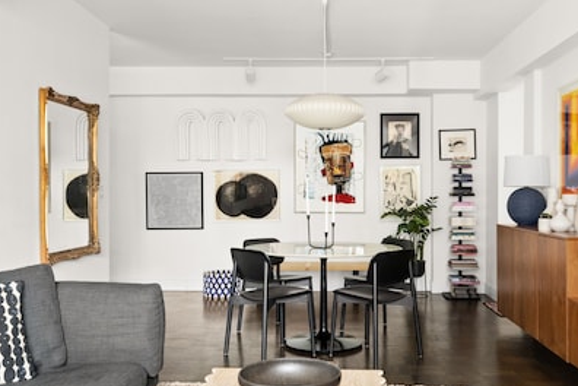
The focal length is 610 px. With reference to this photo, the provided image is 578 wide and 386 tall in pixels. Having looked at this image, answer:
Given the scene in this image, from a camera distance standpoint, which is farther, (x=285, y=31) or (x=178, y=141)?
(x=178, y=141)

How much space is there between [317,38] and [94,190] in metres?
2.62

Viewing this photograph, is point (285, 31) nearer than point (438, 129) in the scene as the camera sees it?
Yes

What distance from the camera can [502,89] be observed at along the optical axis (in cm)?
660

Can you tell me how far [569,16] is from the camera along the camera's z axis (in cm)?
441

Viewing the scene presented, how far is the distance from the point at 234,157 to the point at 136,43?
1.99m

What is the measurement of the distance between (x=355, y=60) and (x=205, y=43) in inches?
69.3

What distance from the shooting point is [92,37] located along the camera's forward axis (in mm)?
5483

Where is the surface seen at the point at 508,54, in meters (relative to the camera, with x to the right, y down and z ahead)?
(2.16, -1.36, 5.92)

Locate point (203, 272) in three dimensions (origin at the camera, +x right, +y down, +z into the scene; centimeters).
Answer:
(-108, 102, 786)

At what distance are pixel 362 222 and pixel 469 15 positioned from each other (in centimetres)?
329

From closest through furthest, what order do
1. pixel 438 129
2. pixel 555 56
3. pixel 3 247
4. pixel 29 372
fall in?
pixel 29 372, pixel 3 247, pixel 555 56, pixel 438 129

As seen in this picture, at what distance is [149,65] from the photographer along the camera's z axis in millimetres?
7720

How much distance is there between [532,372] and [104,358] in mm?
2842

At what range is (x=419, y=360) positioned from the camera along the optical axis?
175 inches

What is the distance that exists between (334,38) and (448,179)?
8.27ft

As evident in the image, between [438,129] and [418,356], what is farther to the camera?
[438,129]

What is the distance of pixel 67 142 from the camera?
4925mm

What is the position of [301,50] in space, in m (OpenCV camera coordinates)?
(0.14, -1.55, 6.71)

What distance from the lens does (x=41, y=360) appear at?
2.96 m

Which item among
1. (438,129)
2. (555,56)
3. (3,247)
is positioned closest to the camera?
(3,247)

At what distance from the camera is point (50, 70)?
4.69 meters

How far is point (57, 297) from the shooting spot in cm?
319
